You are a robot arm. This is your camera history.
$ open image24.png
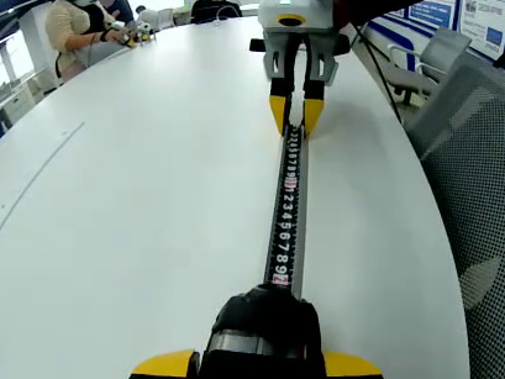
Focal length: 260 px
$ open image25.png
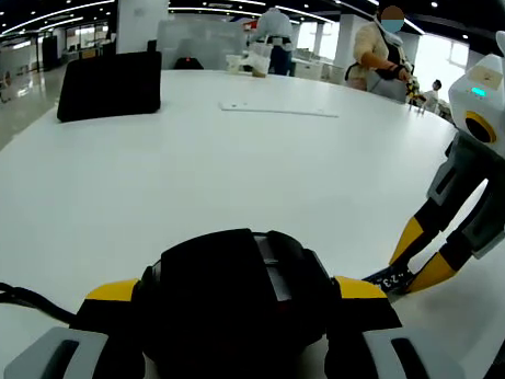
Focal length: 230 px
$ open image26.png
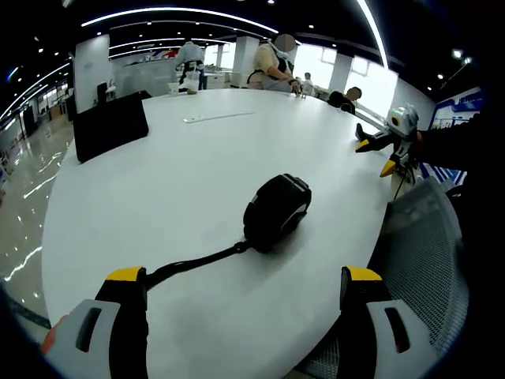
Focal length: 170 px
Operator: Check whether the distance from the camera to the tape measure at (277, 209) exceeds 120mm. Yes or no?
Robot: Yes.
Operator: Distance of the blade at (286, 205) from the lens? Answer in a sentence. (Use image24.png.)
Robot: It's about 229mm away.
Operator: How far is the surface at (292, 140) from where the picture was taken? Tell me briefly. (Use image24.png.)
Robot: Roughly 299mm.
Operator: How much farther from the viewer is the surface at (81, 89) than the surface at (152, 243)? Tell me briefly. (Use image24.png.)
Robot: By about 494mm.
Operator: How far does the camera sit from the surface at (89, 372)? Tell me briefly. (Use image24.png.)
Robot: Maybe 133mm.
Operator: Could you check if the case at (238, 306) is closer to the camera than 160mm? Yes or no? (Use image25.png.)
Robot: Yes.
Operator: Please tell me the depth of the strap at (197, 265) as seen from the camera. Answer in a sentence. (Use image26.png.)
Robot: The camera is 175mm from the strap at (197, 265).
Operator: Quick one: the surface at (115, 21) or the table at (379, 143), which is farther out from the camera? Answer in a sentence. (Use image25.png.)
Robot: The surface at (115, 21) is the more distant one.
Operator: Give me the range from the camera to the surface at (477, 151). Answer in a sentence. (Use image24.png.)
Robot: I'd estimate 211mm.
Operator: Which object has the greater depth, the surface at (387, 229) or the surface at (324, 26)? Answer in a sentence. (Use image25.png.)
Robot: The surface at (324, 26), it's more distant.
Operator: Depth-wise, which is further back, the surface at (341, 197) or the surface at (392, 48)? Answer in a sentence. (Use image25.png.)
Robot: The more distant is the surface at (392, 48).
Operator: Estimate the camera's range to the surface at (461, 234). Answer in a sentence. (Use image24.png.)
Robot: The camera is 212mm from the surface at (461, 234).
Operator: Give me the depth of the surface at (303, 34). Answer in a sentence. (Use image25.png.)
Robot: Its depth is about 4913mm.
